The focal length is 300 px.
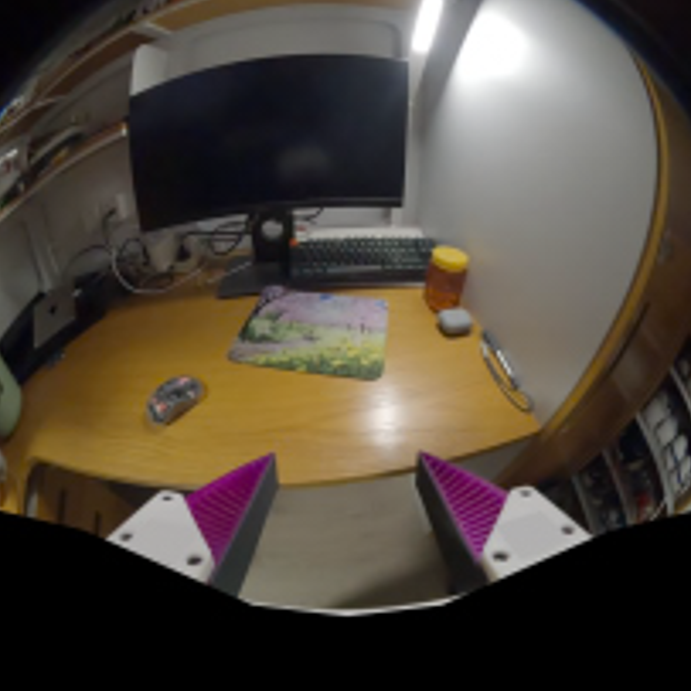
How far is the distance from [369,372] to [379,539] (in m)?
0.83

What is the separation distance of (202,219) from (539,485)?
1109 millimetres

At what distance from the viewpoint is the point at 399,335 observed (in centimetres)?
54.2

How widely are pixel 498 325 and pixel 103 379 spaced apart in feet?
2.49

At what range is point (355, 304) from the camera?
0.60 m

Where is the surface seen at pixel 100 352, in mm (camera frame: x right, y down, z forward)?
(-535, 14, 480)

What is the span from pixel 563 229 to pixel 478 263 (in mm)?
236

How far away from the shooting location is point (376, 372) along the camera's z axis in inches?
18.56

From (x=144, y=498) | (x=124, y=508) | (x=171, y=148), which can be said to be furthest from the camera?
(x=144, y=498)

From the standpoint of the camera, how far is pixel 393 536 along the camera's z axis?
94.6 centimetres

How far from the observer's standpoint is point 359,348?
20.00 inches

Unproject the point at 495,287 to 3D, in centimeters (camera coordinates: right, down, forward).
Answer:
(27.2, -10.6, 48.8)

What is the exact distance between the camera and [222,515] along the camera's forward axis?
0.09m

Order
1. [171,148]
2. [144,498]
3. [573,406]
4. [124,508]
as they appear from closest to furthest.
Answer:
[573,406] < [171,148] < [124,508] < [144,498]

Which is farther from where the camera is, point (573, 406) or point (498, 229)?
point (498, 229)

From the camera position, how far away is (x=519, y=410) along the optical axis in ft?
1.37

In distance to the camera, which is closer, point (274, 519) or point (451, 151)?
point (451, 151)

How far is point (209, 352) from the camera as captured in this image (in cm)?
49.6

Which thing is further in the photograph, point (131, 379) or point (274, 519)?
point (274, 519)

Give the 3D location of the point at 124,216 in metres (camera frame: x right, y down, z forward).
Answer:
(-0.668, -0.390, 0.638)

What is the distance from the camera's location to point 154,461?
13.18 inches

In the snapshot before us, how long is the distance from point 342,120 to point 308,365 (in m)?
0.45

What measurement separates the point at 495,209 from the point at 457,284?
0.17 m
